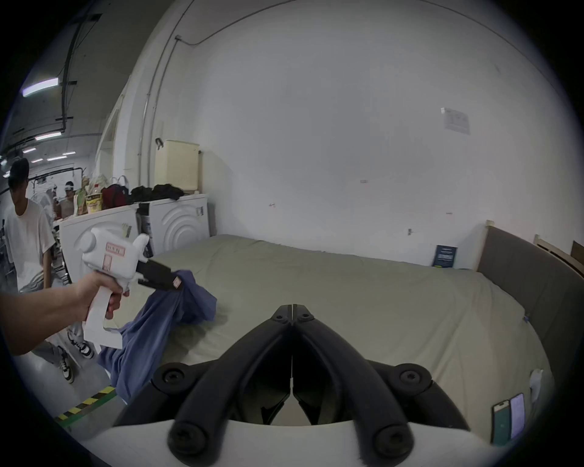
**Question:** If I'm looking through this camera, how far away is the point at (327, 238)?
1: 1177 mm
2: 571 mm
3: 2427 mm
**Answer:** 1

**Question:** Could you estimate how far the point at (163, 245) is from the camera?
1: 1024 mm
2: 544 mm
**Answer:** 1

**Question:** Depth of the point at (335, 118) from the viewer?
1: 963 mm
2: 3591 mm
3: 1493 mm
4: 2316 mm
**Answer:** 1

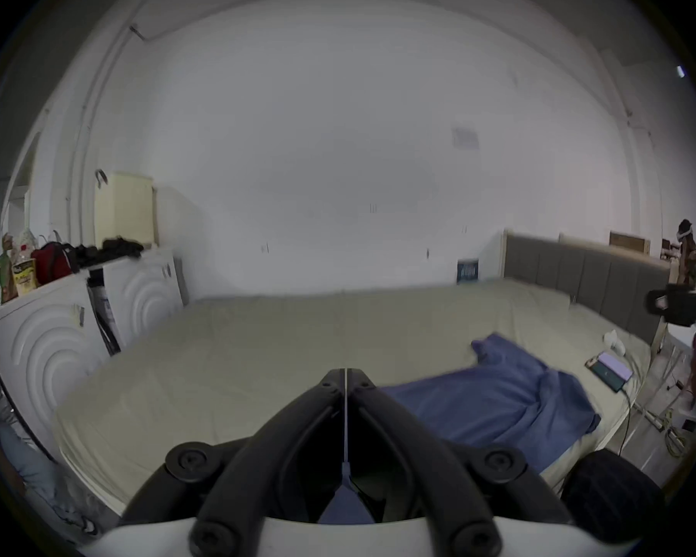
**Question:** If I'm looking through this camera, how far away is the point at (509, 416)?
1: 497 mm
2: 314 mm
**Answer:** 2

**Question:** Could you estimate how far the point at (285, 338) is from the camera?
1: 1444 mm
2: 352 mm
3: 713 mm
**Answer:** 3

**Question:** Depth of the point at (274, 204) from the viewer?
1: 1172 mm
2: 716 mm
**Answer:** 1

